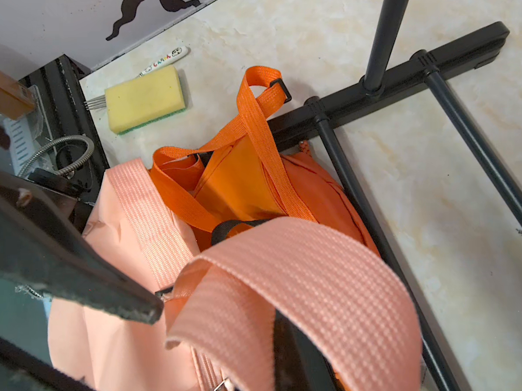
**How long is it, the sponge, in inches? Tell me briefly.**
I'd put the sponge at 5 inches.

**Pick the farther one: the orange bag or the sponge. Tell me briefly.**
Probably the sponge.

